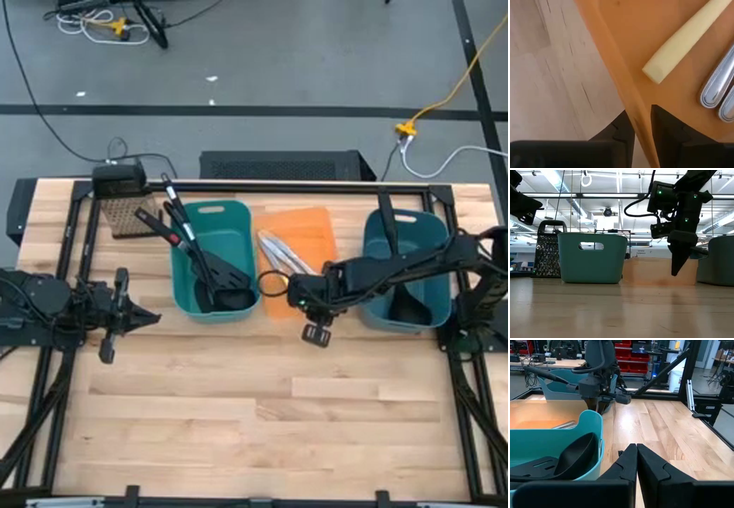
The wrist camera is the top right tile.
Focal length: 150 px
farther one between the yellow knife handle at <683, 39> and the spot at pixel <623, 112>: The yellow knife handle at <683, 39>.
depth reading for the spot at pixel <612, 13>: 121 mm.
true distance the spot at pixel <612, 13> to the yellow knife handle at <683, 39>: 60 mm.
